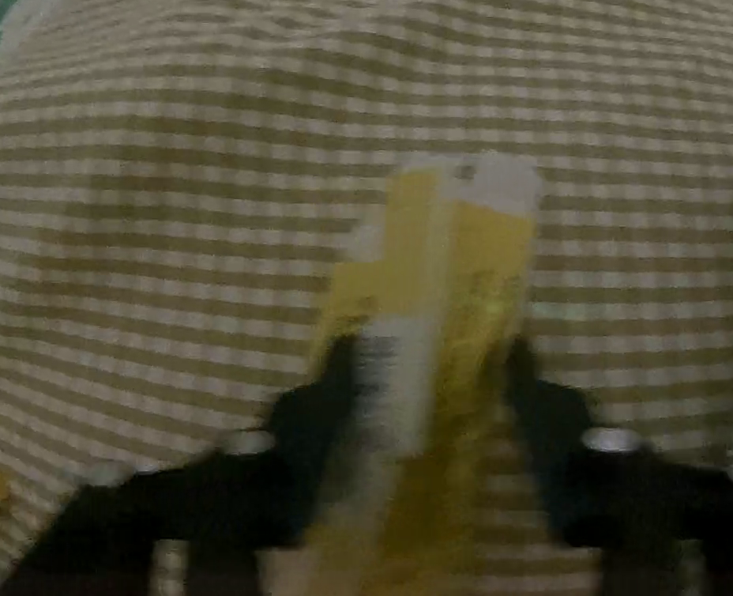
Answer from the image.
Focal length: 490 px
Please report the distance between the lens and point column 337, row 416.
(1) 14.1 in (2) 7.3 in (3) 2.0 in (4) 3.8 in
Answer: (4) 3.8 in
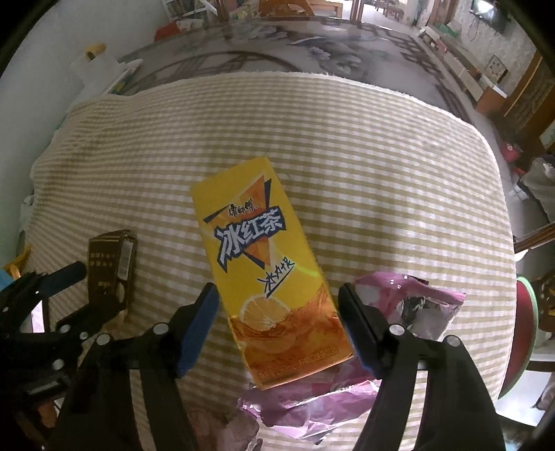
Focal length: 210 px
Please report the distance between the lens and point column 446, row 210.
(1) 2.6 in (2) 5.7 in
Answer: (2) 5.7 in
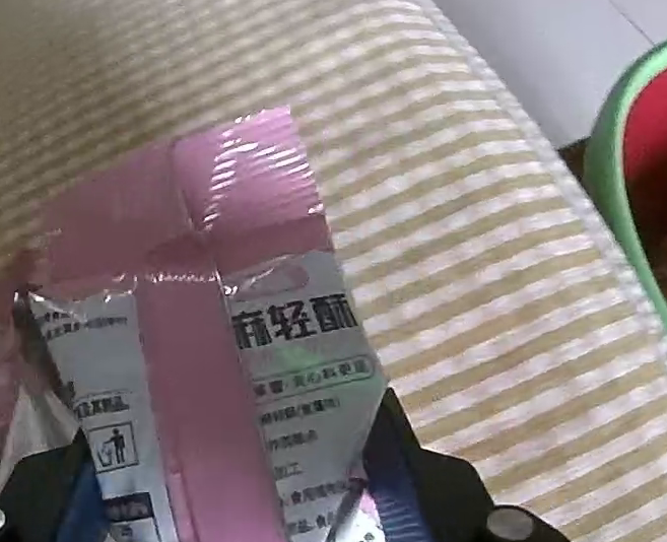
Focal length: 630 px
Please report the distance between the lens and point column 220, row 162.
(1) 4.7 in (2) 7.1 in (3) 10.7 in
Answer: (1) 4.7 in
